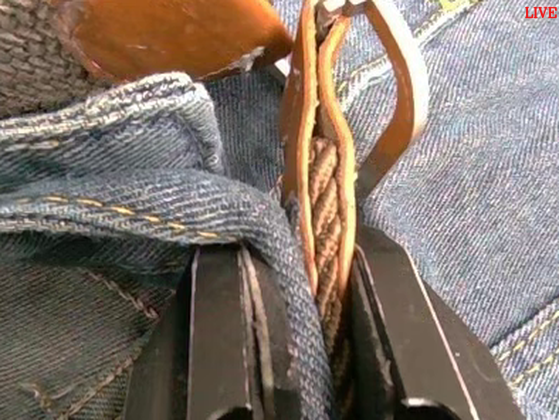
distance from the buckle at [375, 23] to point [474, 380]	2.3 inches
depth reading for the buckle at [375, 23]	3.6 inches
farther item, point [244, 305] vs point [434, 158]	point [434, 158]
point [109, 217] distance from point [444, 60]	3.7 inches
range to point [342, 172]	3.2 inches
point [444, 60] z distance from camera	5.4 inches
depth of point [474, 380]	2.4 inches
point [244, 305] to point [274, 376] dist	0.4 inches
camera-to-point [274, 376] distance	2.4 inches
